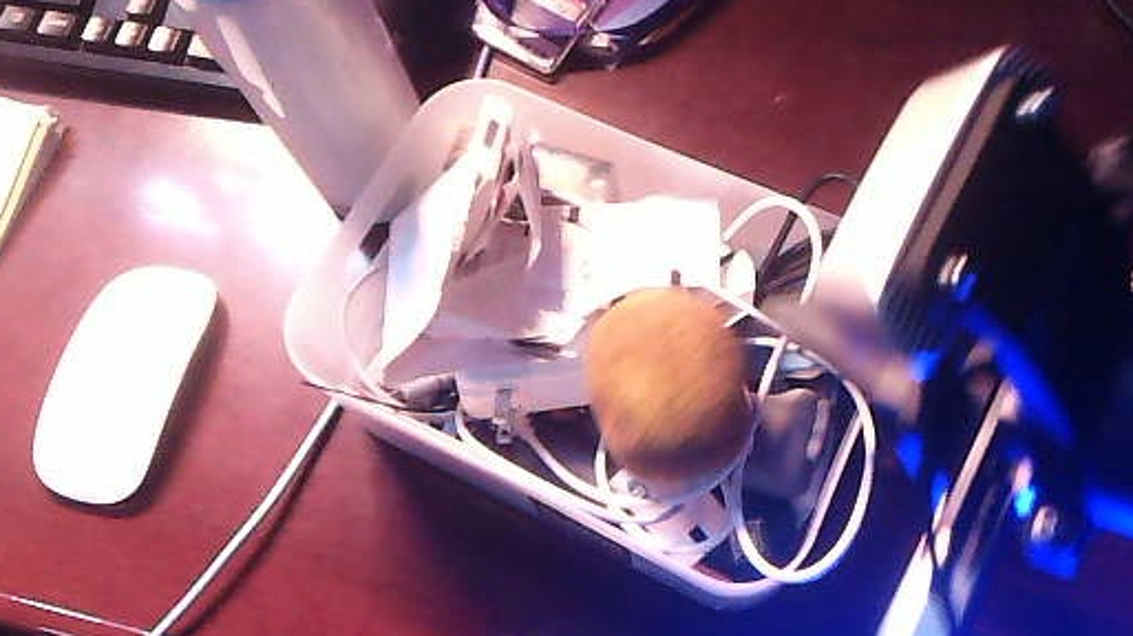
how far apart the translucent box at (345, 323) and the white mouse at (124, 385)
Use cm. 13
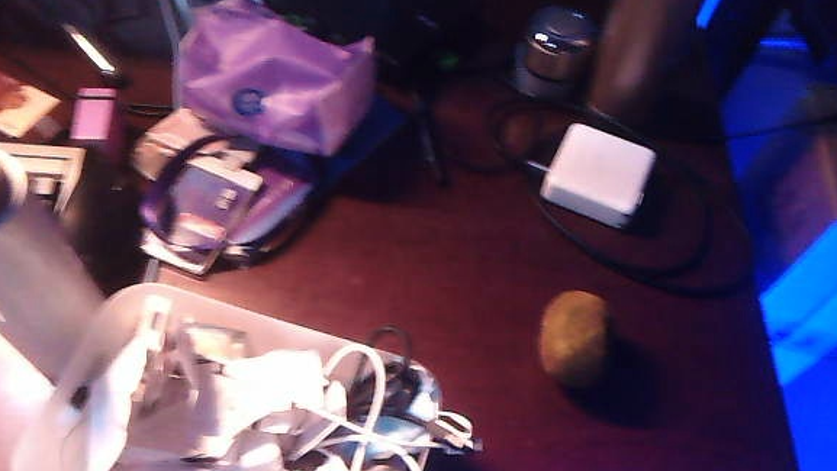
how far apart the kiwi at (575, 338) and the box at (55, 421)
Use cm. 34
